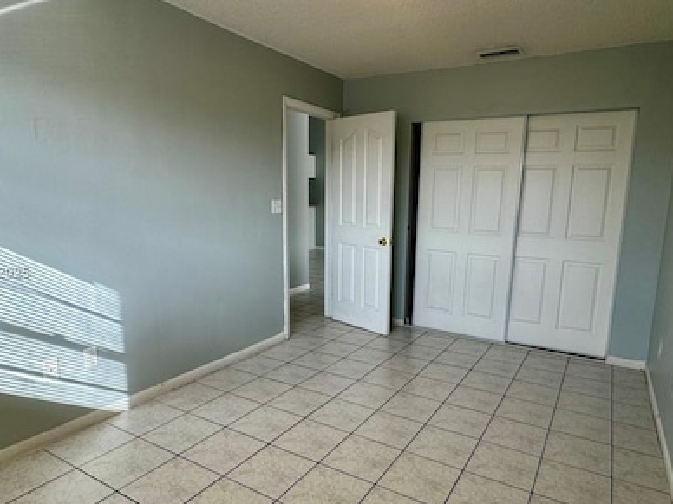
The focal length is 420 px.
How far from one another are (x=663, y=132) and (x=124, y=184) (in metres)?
3.72

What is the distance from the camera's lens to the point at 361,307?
13.7 ft

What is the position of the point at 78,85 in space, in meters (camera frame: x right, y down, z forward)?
(-1.33, -0.86, 2.34)

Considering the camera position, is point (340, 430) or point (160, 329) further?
point (160, 329)

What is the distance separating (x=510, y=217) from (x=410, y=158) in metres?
1.12

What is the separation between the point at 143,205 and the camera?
267cm

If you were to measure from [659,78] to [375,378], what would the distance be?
303cm

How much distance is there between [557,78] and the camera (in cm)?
331

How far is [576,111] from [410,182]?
152 centimetres

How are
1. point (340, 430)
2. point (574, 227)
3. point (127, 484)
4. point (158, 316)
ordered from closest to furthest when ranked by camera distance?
point (127, 484) → point (340, 430) → point (158, 316) → point (574, 227)

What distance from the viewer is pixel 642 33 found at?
2825mm

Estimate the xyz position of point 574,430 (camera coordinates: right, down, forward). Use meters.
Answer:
(1.42, 1.06, 2.30)

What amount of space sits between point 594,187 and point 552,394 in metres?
1.71

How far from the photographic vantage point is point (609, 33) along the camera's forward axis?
2.86 metres

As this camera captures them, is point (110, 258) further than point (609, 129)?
No

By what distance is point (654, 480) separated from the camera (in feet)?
6.13

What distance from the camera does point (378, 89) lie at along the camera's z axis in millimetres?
4214

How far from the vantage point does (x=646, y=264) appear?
122 inches

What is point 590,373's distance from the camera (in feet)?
10.2

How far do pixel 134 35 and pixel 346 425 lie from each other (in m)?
2.59

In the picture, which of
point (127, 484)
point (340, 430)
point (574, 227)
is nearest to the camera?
point (127, 484)

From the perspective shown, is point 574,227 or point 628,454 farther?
point 574,227

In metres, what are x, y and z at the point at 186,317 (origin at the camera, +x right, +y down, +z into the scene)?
(-1.03, 0.48, 2.97)
